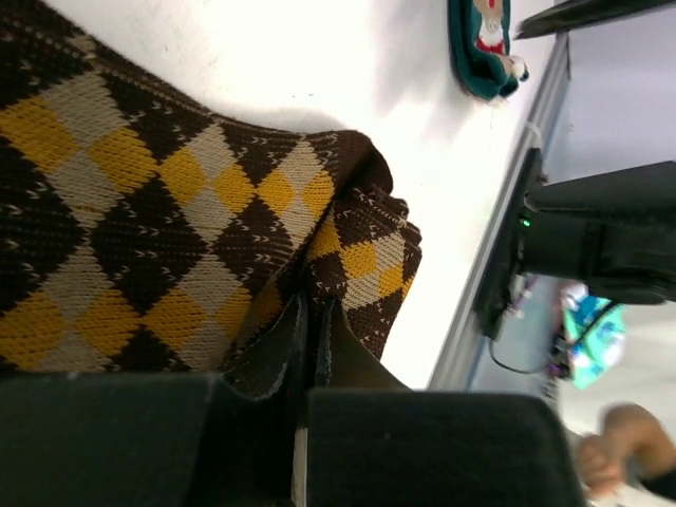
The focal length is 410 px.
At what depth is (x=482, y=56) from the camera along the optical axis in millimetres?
243

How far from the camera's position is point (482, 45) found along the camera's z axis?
256 mm

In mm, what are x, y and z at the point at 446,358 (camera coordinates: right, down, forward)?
(83, 77, 312)

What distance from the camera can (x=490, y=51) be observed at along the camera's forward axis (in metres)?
0.269

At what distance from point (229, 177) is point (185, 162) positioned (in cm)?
1.4

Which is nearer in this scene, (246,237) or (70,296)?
(70,296)

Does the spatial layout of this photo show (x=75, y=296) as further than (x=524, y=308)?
No

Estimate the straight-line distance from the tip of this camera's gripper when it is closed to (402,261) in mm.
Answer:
35

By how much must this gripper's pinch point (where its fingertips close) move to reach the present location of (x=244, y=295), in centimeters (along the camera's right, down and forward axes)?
(-2.1, -0.6, -2.6)

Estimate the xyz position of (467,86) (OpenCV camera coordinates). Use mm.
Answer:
(82, -106, 256)

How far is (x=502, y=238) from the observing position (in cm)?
37.0

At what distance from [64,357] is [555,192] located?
164 mm

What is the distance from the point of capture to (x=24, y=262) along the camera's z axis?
0.277 feet

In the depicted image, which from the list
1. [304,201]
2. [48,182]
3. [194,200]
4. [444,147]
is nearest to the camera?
[48,182]

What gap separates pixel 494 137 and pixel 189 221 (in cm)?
29.3

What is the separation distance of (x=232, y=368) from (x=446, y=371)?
0.863 feet

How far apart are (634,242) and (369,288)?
278 mm

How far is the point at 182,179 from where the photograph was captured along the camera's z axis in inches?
4.32

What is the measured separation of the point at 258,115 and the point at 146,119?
43 millimetres

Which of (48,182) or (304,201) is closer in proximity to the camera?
(48,182)

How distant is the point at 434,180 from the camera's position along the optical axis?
0.254 metres

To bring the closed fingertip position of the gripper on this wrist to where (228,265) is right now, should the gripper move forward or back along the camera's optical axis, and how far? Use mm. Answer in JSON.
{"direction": "back", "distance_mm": 30}

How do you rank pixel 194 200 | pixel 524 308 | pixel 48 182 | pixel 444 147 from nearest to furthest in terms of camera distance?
pixel 48 182 → pixel 194 200 → pixel 444 147 → pixel 524 308

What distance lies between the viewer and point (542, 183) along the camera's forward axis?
1.503 ft

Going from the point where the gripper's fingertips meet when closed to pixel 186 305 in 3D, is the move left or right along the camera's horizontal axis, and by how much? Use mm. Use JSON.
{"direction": "left", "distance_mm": 34}

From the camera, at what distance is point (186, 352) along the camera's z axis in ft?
0.367

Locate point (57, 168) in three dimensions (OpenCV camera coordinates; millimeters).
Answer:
(-60, -19, 88)
